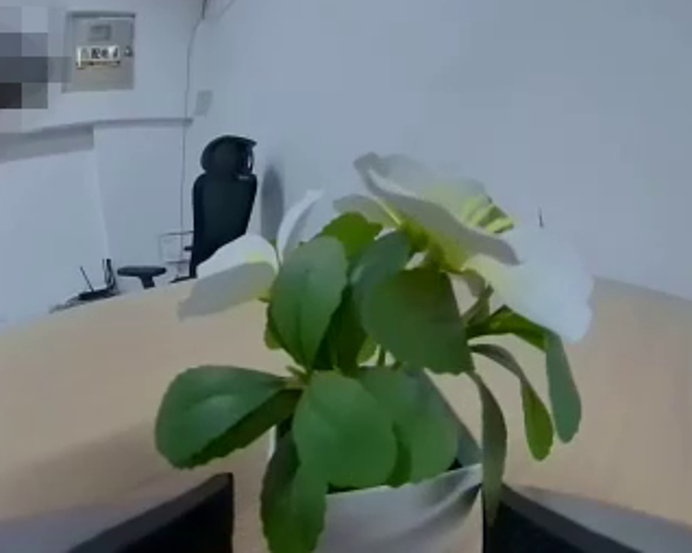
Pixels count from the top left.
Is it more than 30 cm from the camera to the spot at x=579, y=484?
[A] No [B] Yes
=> A
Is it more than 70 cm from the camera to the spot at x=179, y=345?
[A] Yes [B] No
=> B
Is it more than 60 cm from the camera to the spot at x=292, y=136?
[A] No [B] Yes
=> B
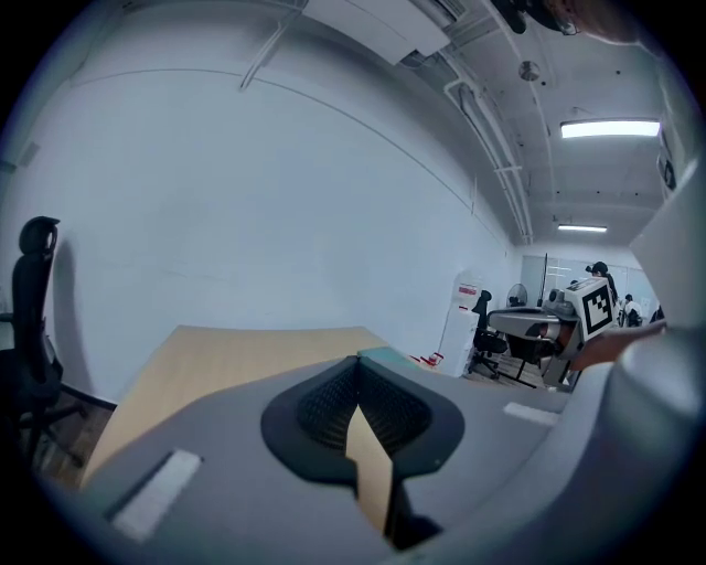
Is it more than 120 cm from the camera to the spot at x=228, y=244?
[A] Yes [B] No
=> B
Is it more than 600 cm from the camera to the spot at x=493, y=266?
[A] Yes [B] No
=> B
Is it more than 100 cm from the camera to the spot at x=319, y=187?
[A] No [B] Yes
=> A
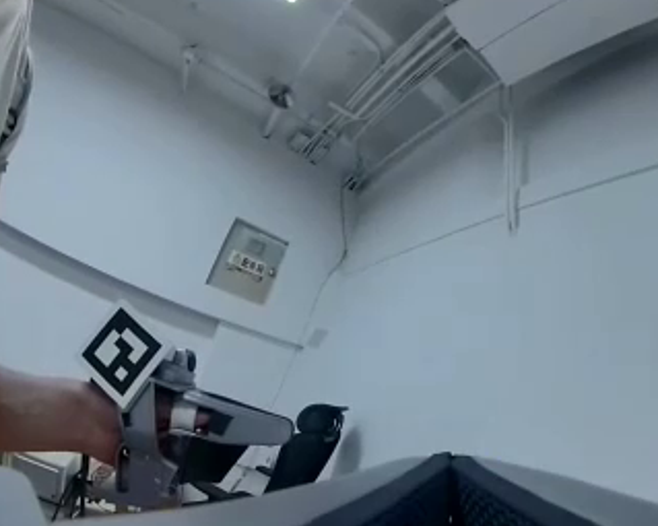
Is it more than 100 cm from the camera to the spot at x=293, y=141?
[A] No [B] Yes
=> B
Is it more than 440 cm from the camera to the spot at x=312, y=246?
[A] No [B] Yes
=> A
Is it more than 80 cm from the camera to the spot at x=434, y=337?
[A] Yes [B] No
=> A
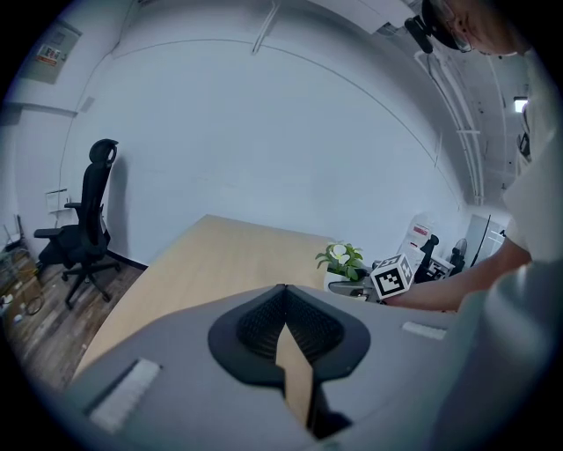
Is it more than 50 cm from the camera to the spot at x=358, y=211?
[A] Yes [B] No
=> A
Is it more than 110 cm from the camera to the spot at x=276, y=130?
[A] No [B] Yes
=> A
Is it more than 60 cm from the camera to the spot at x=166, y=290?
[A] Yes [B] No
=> B
